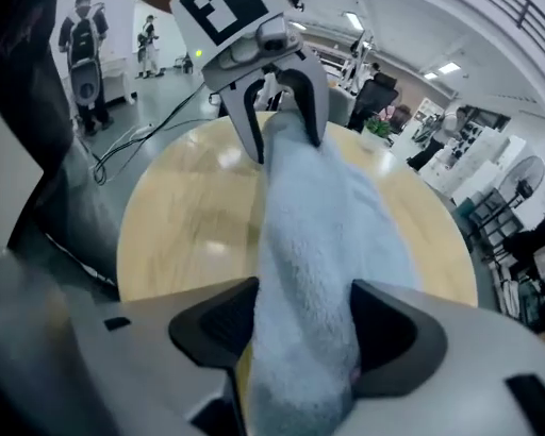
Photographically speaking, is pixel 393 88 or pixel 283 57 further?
pixel 393 88

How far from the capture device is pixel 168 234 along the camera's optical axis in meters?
0.146

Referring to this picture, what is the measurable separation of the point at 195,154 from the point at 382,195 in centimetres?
31.3

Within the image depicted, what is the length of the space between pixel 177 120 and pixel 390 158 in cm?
230.7

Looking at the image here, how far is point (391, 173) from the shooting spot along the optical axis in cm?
29.4

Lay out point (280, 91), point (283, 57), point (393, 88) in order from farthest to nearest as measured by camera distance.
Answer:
1. point (393, 88)
2. point (280, 91)
3. point (283, 57)

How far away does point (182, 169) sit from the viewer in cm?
19.7

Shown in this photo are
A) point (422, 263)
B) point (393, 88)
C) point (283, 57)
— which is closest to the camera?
point (283, 57)

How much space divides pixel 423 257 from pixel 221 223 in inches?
10.64

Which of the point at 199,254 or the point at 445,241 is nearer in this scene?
the point at 199,254

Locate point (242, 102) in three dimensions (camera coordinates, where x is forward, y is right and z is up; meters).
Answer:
(0.142, -0.035, 0.116)

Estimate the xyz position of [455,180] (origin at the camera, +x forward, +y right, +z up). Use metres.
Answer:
(1.899, 3.610, 0.689)

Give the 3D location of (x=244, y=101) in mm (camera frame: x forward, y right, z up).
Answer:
(142, -33, 117)

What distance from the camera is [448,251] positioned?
0.179m

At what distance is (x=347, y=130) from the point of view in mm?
397

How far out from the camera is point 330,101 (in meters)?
0.734

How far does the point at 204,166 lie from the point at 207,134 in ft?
0.290

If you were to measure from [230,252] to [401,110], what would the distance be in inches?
201.00

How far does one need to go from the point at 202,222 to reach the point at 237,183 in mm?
69

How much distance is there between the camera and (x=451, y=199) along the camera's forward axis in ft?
6.129

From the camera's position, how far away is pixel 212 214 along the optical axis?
0.552 feet

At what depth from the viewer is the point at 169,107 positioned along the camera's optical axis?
1.906m

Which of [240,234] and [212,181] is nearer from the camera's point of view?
[240,234]
